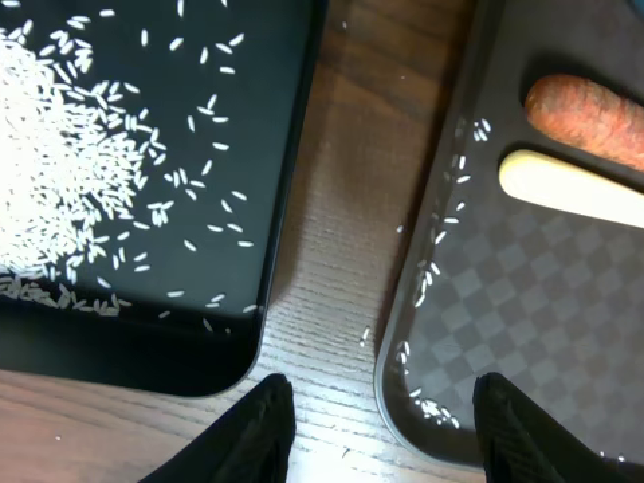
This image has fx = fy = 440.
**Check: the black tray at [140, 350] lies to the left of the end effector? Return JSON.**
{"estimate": true}

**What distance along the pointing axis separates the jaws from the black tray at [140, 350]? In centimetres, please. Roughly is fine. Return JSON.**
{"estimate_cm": 8}

